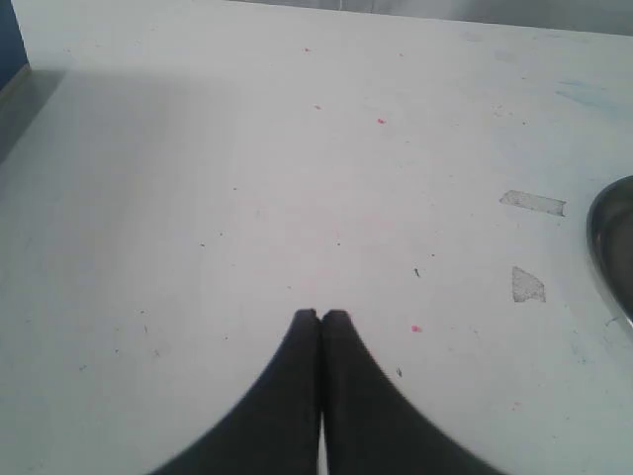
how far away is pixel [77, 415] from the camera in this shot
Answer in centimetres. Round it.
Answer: about 23 cm
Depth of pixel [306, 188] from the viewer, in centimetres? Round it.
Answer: about 37 cm
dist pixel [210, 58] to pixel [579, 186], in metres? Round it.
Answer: about 0.38 m
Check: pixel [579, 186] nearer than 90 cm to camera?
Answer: yes
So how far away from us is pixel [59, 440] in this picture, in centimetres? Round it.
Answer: about 22 cm
